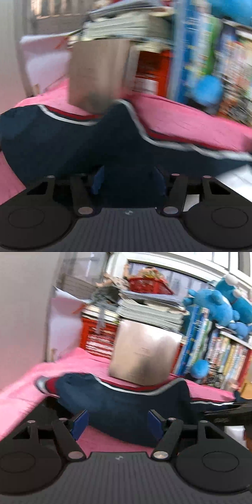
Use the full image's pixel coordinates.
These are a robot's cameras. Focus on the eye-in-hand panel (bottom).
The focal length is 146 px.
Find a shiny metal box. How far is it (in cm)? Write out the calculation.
Pixel: (144, 353)
Edges: (113, 346), (173, 363)
Apparent size = √((173 − 113)² + (363 − 346)²) = 62 px
True size ≈ 15.6 cm
Depth = focal length × true size / apparent size = 146 × 15.6 / 62 = 36.7 cm
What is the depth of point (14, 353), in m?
0.239
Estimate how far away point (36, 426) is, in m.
0.079
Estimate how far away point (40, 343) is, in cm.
31.3
